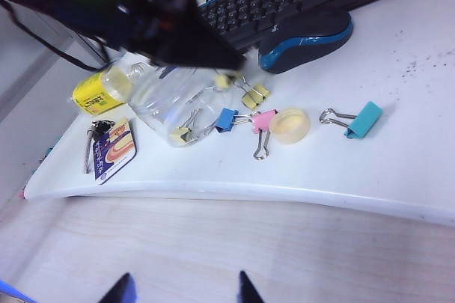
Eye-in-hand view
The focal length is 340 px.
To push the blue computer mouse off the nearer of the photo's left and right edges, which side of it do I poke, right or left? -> Left
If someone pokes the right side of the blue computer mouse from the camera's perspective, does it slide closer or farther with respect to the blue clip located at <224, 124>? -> Closer
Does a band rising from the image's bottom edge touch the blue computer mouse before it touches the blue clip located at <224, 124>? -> No
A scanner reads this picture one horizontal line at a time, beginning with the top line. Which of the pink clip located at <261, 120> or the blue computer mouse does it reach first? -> The blue computer mouse
